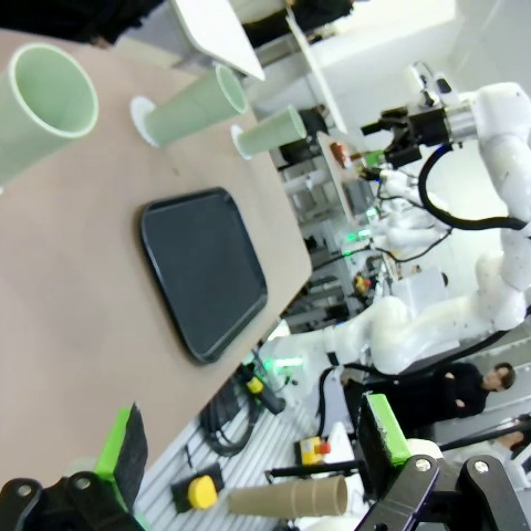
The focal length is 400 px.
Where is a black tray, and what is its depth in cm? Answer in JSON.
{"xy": [197, 243], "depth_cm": 69.2}
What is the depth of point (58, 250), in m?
0.431
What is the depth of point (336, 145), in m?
2.397
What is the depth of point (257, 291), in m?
0.839
